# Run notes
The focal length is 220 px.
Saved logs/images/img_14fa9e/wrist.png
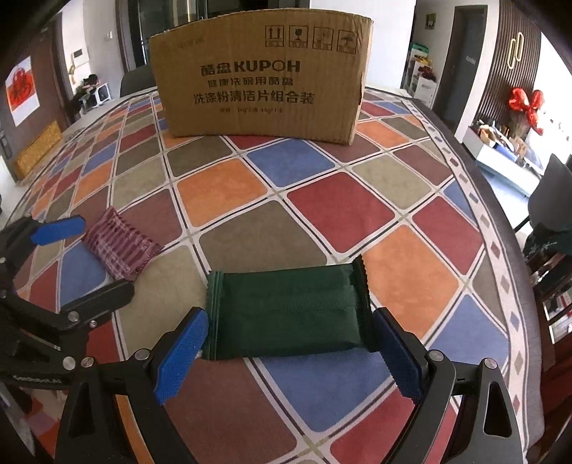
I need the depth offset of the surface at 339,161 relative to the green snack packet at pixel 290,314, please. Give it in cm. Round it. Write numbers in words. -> Ten centimetres
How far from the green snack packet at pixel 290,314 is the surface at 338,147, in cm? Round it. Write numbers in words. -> Nineteen centimetres
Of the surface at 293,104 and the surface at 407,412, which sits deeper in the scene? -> The surface at 293,104
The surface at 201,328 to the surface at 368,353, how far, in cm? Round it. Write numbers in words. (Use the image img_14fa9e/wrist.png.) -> Nine centimetres
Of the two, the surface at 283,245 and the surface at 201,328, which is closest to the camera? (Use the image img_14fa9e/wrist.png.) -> The surface at 201,328
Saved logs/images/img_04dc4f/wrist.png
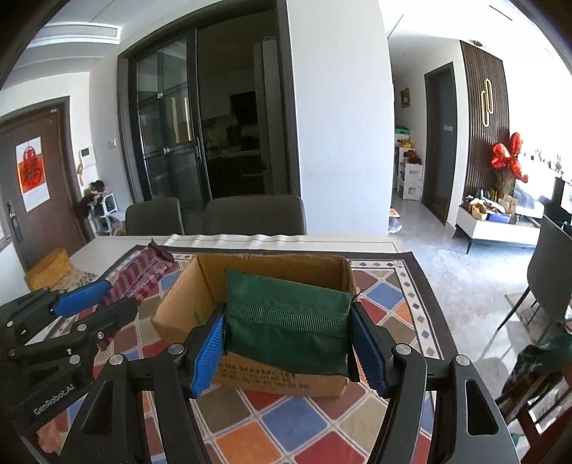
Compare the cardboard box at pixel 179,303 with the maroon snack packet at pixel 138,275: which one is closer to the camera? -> The maroon snack packet
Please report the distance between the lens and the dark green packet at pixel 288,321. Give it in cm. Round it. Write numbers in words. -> Ten centimetres
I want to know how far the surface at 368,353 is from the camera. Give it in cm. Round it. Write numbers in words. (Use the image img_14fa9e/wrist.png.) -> Ten centimetres
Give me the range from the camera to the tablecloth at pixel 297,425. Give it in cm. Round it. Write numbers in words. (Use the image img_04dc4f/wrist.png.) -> Twenty-two centimetres
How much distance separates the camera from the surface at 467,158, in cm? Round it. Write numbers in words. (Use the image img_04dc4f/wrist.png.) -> One hundred sixty-one centimetres
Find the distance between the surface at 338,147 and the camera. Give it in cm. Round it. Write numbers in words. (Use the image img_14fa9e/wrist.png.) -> Twenty-two centimetres
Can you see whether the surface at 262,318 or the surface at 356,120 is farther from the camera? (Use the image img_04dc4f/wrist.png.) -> The surface at 356,120
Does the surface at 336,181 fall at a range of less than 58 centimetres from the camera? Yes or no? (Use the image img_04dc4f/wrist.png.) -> No
